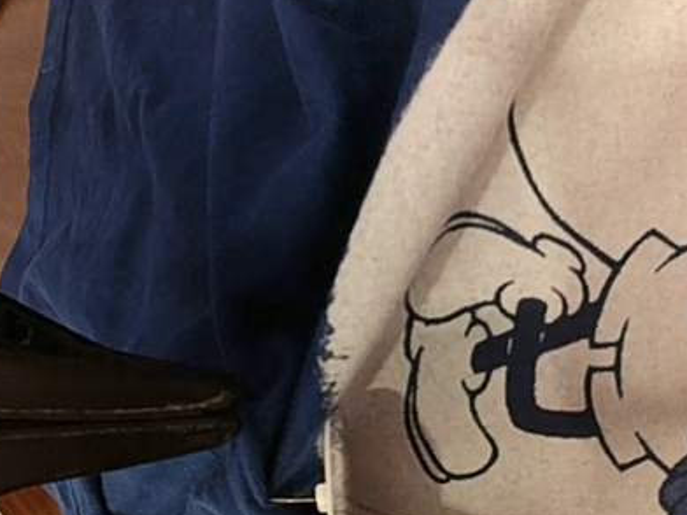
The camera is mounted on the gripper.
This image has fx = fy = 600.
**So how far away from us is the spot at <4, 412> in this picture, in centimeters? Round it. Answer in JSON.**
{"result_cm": 8}

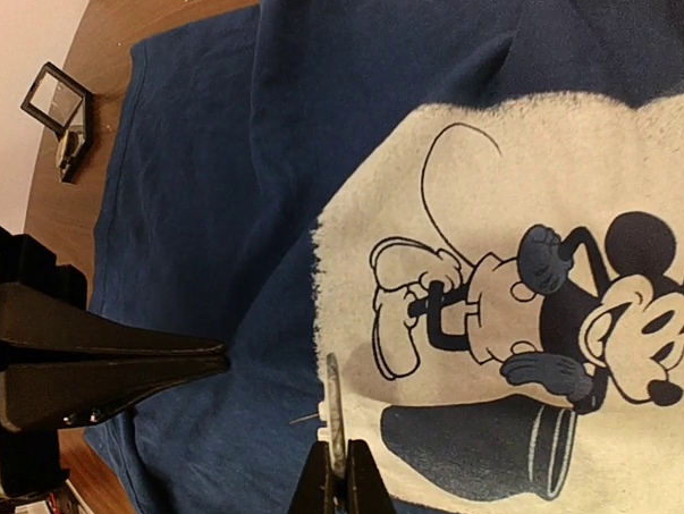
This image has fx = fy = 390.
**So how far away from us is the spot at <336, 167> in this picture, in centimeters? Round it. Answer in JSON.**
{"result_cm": 17}

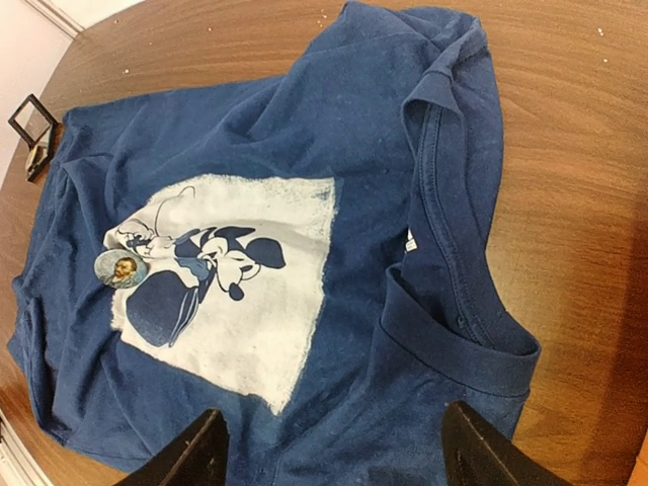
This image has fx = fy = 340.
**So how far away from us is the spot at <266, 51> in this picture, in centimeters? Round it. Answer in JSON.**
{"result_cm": 28}

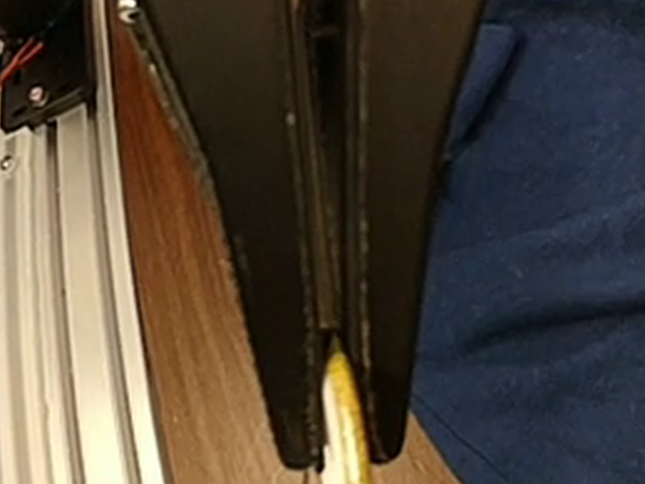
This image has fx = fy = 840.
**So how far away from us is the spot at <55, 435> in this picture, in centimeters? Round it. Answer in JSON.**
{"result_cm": 38}

